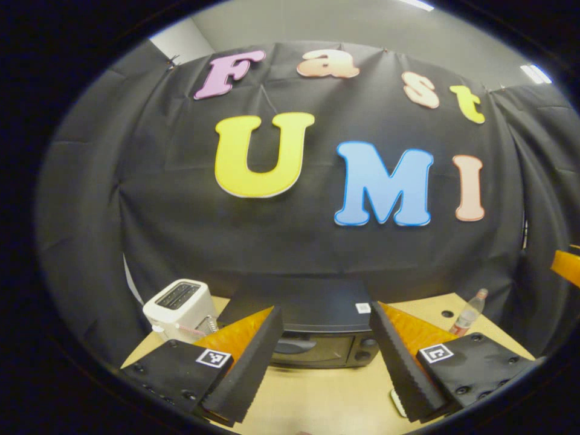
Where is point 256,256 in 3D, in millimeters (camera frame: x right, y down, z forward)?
(-120, 153, 657)

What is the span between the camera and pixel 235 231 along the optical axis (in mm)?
648

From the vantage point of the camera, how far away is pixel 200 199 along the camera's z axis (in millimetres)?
642

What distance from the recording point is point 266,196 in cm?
61.7

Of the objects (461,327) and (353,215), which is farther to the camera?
(353,215)

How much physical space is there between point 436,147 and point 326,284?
689 mm

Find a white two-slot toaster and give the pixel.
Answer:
[179, 302]

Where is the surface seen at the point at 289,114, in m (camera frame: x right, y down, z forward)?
(-0.015, -0.407, 0.587)

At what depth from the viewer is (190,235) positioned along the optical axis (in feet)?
2.188

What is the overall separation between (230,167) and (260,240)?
298mm

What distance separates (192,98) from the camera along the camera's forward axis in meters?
0.606

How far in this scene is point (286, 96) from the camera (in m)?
0.585

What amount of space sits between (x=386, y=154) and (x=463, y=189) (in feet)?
1.225

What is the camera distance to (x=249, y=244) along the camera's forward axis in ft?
2.140

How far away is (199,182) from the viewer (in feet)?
2.079

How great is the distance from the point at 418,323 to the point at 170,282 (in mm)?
933

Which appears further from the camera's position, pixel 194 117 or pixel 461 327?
pixel 194 117

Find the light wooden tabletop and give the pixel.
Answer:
(331,393)

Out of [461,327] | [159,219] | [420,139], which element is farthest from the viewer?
[159,219]
